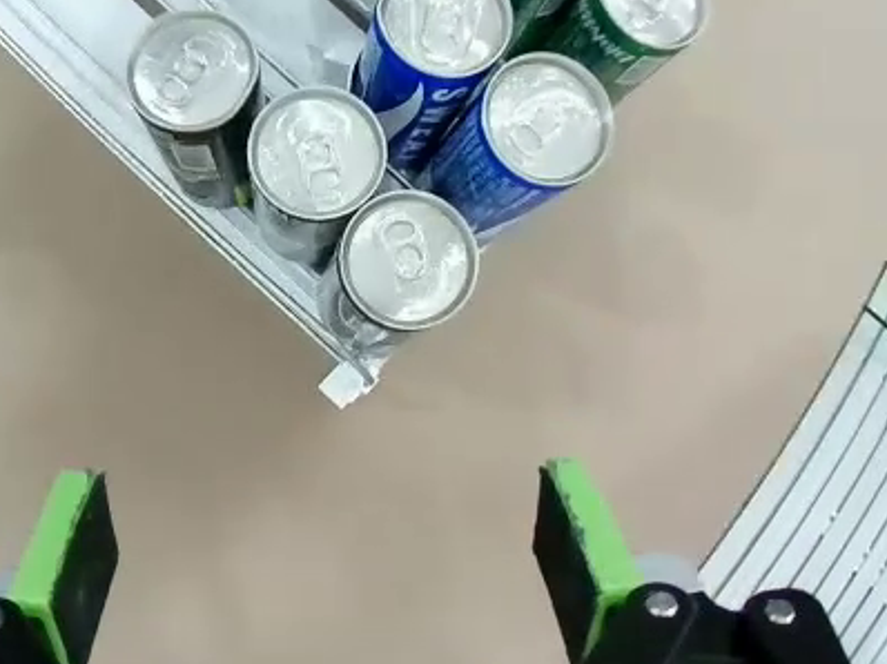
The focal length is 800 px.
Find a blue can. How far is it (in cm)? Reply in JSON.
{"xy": [538, 130], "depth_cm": 28.9}
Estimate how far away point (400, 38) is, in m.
0.294
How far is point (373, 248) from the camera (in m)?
0.293
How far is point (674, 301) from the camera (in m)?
0.429
